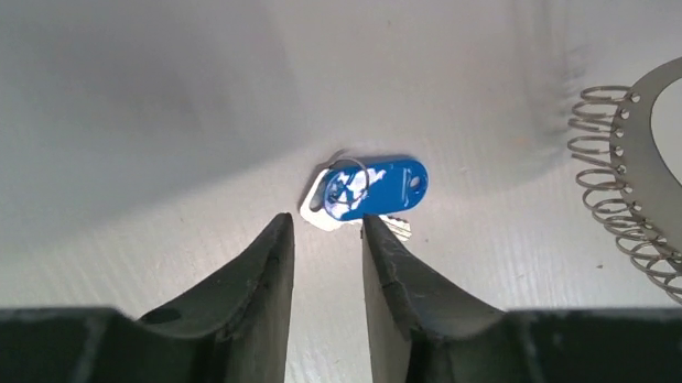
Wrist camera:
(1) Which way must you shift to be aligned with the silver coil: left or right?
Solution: right
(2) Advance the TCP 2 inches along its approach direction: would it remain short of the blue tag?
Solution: no
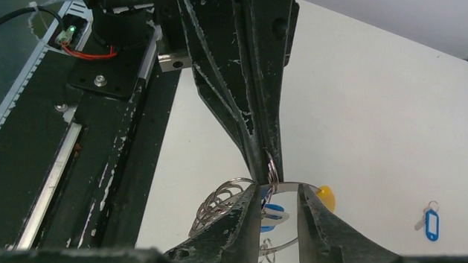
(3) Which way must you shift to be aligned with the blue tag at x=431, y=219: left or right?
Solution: right
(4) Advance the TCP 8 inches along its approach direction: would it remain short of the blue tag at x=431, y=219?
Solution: no
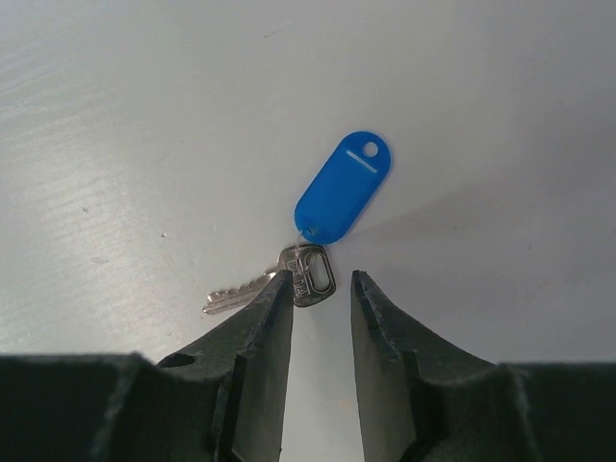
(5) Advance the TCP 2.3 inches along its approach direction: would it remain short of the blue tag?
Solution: no
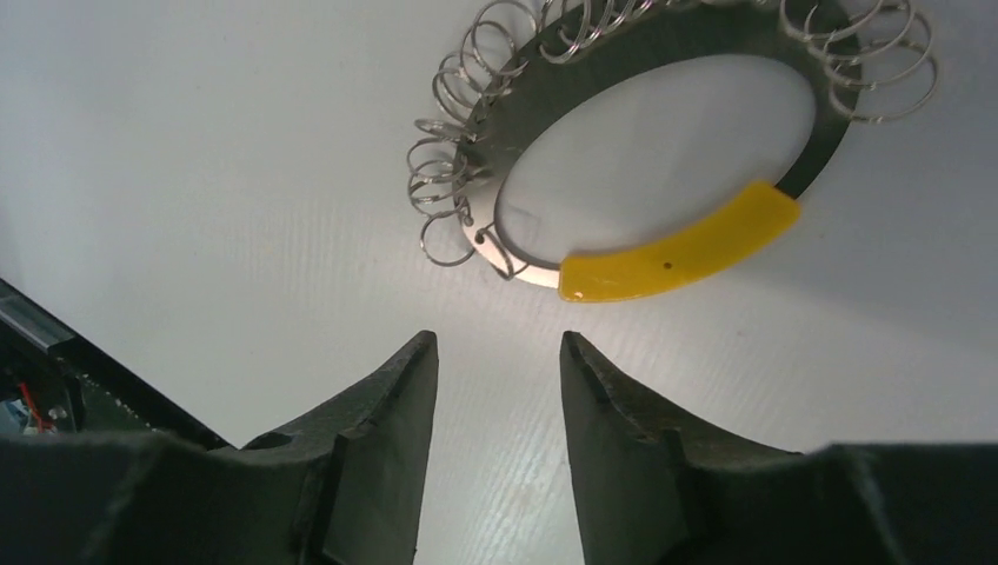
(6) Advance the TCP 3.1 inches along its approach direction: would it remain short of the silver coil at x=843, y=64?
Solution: no
